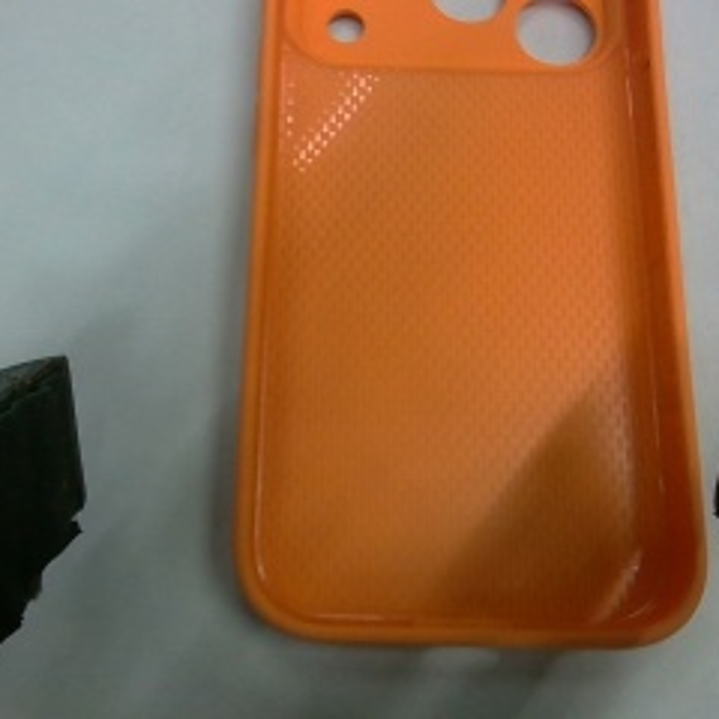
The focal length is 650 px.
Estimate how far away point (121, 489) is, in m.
0.115
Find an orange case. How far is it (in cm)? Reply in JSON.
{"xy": [468, 483], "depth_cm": 11.4}
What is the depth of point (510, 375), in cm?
11.9
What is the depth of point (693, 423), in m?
0.113
